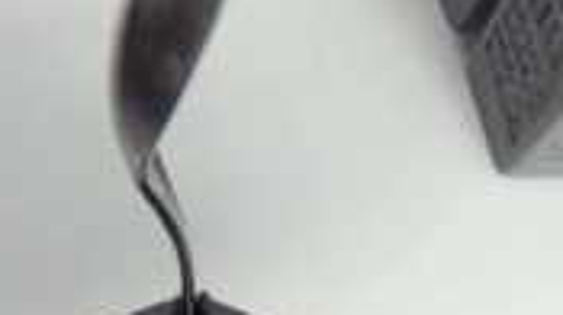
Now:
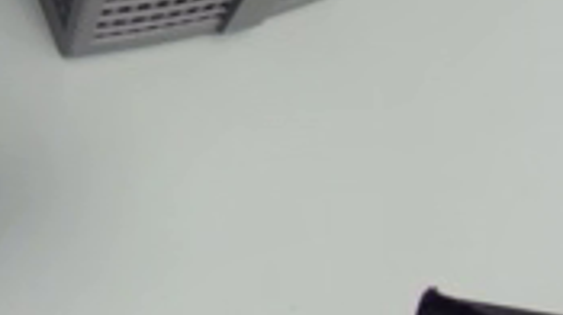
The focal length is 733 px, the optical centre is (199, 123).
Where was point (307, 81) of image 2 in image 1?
out of view
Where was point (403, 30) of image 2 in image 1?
out of view
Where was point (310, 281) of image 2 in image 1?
out of view
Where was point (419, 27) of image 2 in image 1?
out of view
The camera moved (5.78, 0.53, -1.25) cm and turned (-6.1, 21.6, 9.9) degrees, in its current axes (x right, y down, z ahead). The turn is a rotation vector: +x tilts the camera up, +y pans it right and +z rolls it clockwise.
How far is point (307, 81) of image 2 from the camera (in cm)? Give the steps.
In image 1: out of view, so can't triangulate
Depth ≈ 30.0 cm
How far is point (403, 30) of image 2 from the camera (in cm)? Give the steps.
In image 1: out of view, so can't triangulate
Depth ≈ 32.8 cm
